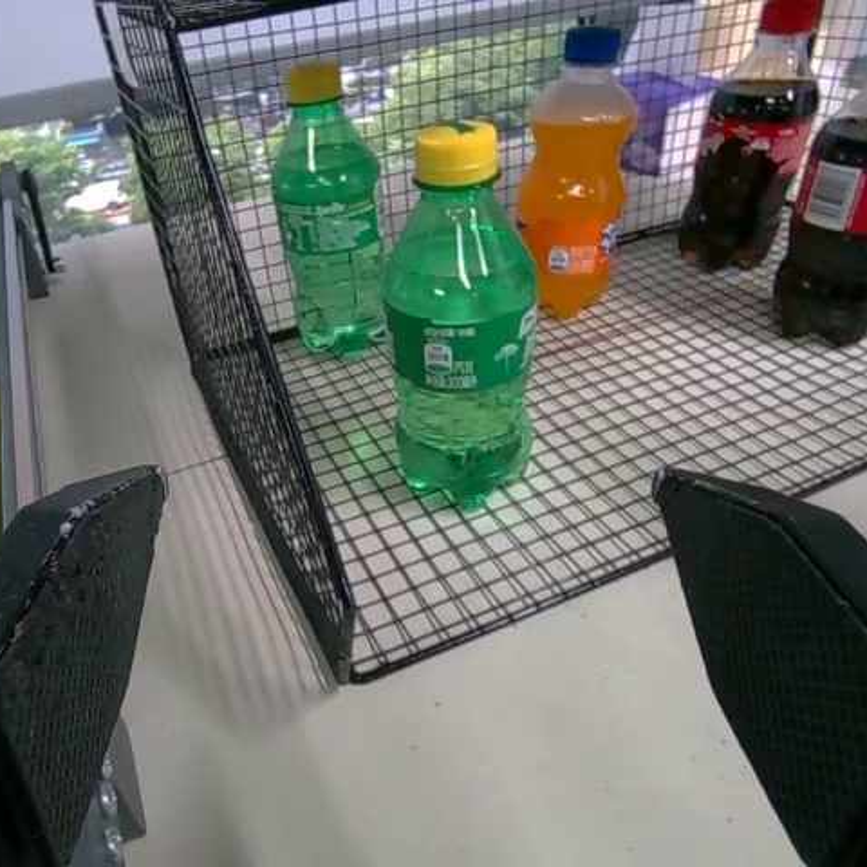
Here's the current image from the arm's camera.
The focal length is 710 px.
What's the actual width across the bottle seen at (459, 275)? No need to be exact.
Best guess: 6 cm.
What is the longest measurement of the bottle seen at (459, 275)? No need to be exact.
That's around 16 cm.
